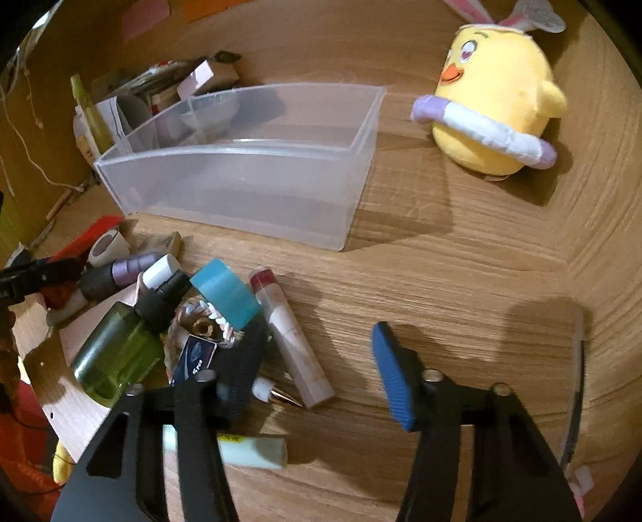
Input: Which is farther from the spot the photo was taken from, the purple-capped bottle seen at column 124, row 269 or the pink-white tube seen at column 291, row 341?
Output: purple-capped bottle
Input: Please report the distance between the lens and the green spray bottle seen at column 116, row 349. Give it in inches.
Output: 3.7
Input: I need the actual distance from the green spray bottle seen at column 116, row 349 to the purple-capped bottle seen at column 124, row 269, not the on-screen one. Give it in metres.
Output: 0.074
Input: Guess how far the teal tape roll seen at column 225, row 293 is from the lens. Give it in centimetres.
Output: 11.2
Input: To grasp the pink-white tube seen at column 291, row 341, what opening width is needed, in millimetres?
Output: 15
